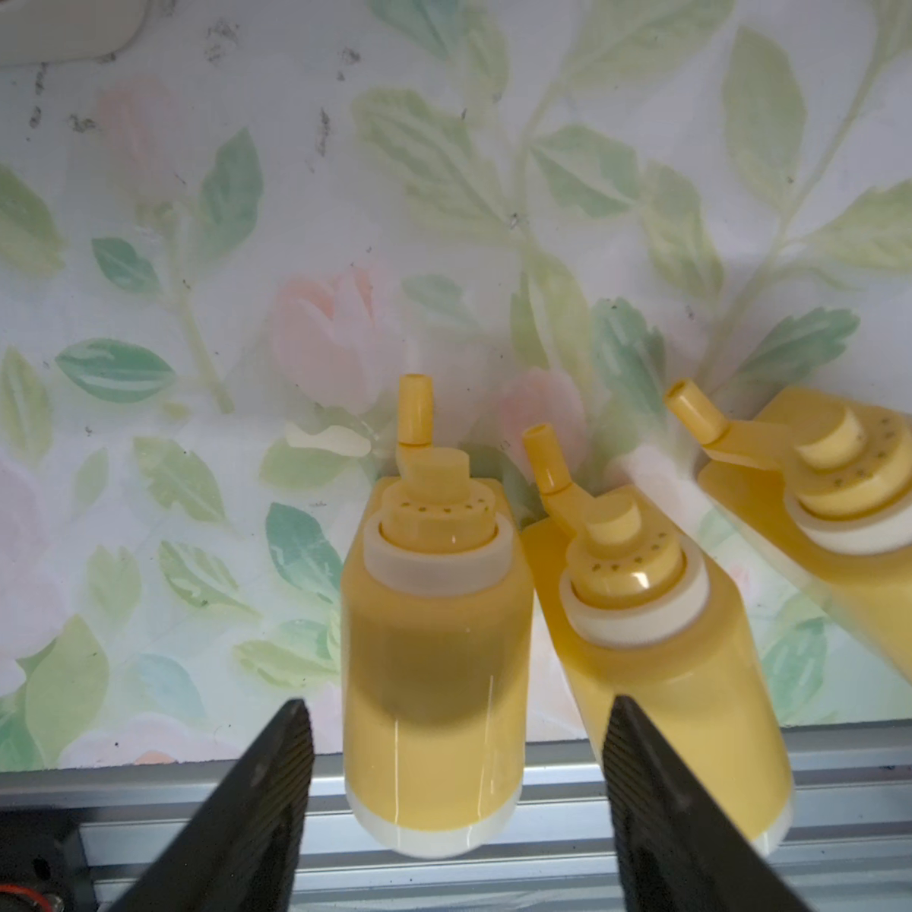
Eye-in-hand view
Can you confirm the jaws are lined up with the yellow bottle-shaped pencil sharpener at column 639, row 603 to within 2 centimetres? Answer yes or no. no
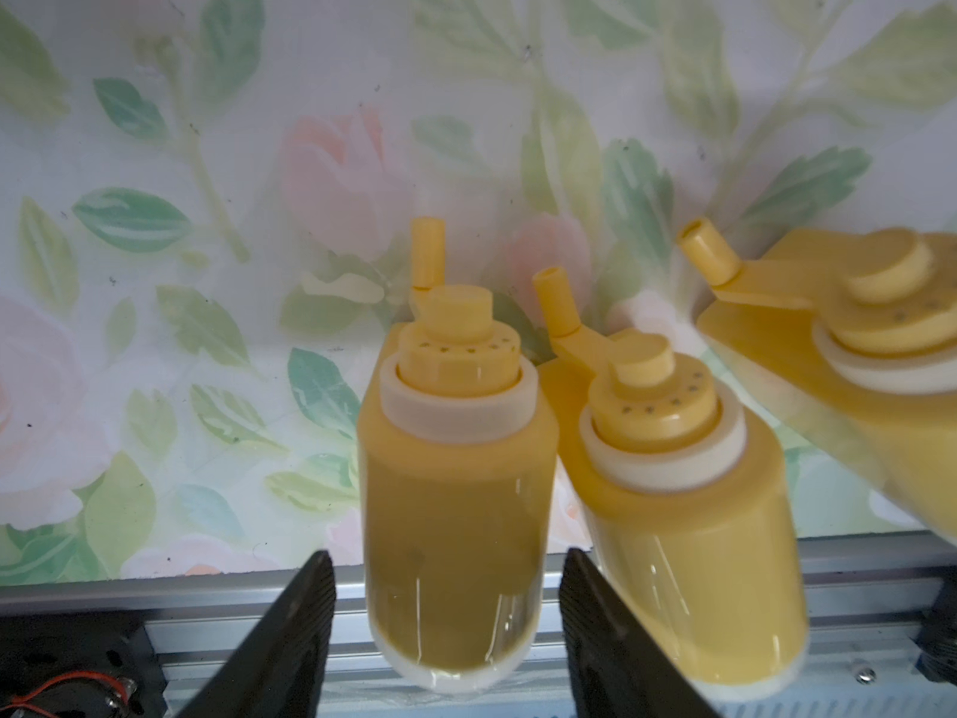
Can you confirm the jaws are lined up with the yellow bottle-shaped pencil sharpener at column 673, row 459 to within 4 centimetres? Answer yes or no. no
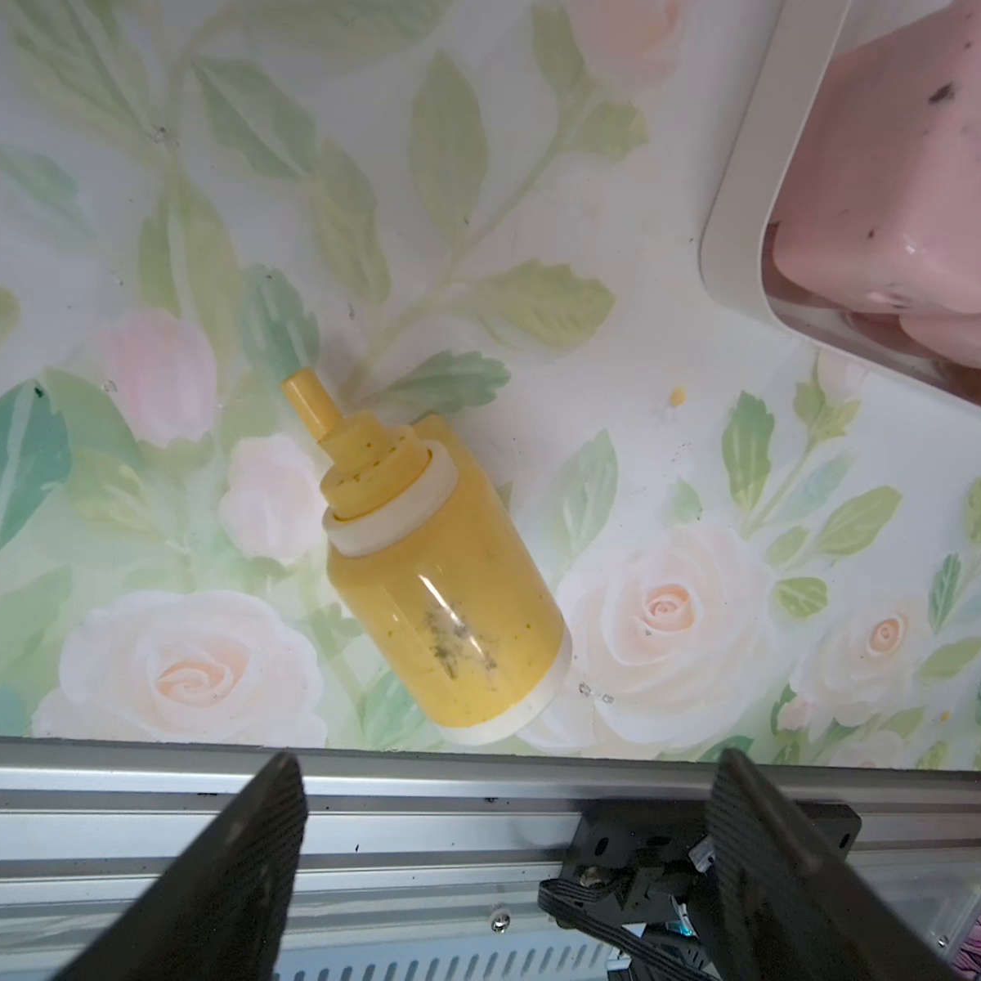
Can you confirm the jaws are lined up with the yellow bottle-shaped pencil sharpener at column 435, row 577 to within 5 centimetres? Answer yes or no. yes
